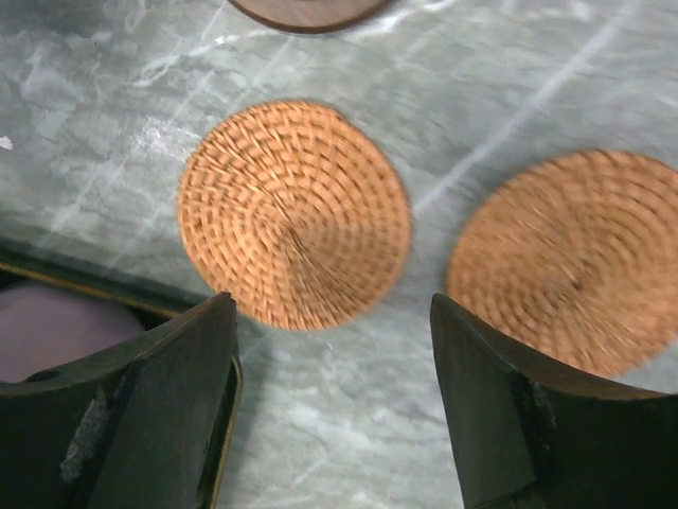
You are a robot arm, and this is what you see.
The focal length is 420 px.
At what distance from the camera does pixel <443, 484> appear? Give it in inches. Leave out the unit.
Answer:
9.2
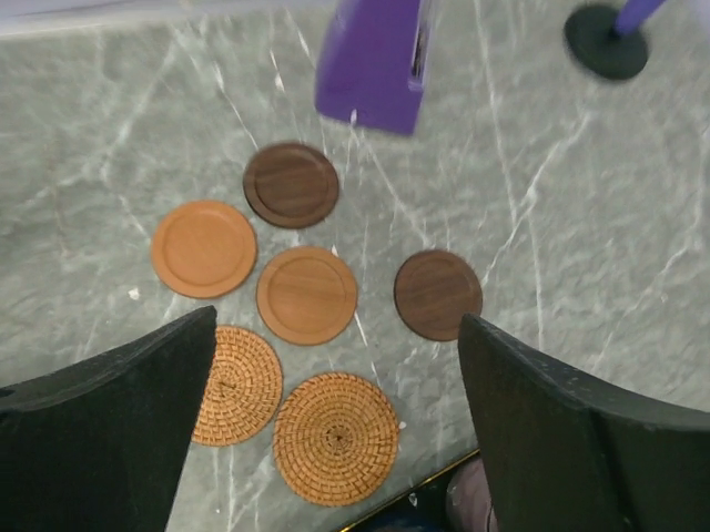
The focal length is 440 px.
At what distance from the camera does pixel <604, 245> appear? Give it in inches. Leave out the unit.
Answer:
18.8
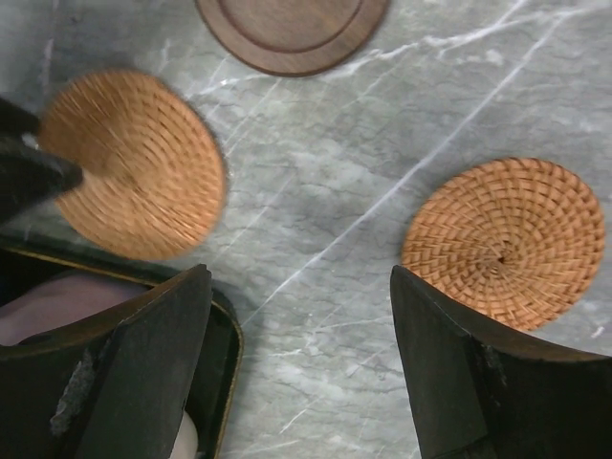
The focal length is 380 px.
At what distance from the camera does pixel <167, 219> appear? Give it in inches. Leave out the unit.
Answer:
8.1
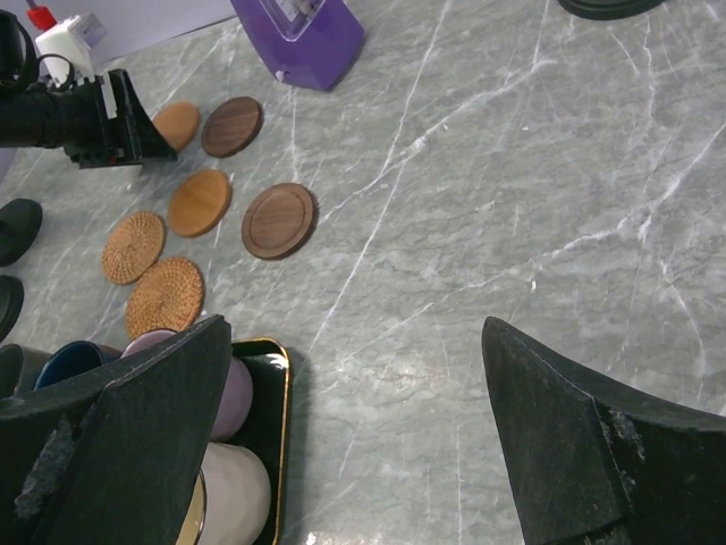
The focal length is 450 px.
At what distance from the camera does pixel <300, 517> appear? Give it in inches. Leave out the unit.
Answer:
14.0
